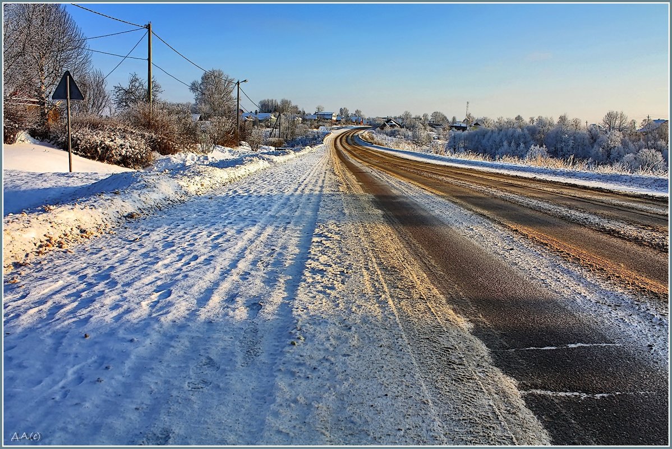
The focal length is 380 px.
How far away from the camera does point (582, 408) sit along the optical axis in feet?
8.18

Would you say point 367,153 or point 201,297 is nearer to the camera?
point 201,297

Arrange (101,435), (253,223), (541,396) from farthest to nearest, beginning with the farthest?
(253,223) > (541,396) > (101,435)

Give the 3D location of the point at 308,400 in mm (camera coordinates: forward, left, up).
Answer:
(2488, 177, -1149)

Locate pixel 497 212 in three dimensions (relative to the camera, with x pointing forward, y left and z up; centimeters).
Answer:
(914, -387, 30)

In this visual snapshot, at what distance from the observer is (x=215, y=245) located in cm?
589

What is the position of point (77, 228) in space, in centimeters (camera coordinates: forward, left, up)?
(622, 421, -7)

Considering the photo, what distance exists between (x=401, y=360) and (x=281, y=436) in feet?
3.74

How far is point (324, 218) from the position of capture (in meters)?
7.95

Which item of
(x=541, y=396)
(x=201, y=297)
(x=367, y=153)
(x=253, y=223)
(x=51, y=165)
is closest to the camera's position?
(x=541, y=396)

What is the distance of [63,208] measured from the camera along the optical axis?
21.4 feet

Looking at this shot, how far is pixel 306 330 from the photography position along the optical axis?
337 cm

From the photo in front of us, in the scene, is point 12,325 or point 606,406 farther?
point 12,325

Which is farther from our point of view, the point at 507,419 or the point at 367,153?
the point at 367,153

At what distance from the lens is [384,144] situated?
201 feet

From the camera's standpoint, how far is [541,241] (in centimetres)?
647

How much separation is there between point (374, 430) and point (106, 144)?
17.7 meters

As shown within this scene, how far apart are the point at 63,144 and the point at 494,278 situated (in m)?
19.3

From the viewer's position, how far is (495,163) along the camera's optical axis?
27062 millimetres

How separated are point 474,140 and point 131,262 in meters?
75.2

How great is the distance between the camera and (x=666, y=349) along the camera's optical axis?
10.6 ft

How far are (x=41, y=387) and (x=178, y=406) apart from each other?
99 centimetres

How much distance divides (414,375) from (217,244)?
13.4 feet
